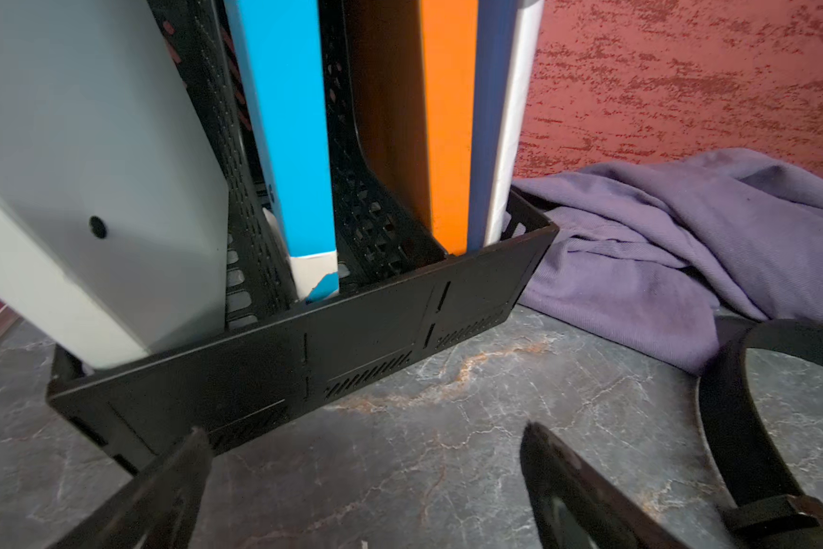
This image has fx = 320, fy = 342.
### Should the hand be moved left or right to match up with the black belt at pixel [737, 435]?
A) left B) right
B) right

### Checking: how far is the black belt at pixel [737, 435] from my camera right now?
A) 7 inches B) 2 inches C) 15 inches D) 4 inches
A) 7 inches

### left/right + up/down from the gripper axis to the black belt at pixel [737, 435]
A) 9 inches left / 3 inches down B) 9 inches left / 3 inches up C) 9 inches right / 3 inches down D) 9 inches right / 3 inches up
C) 9 inches right / 3 inches down

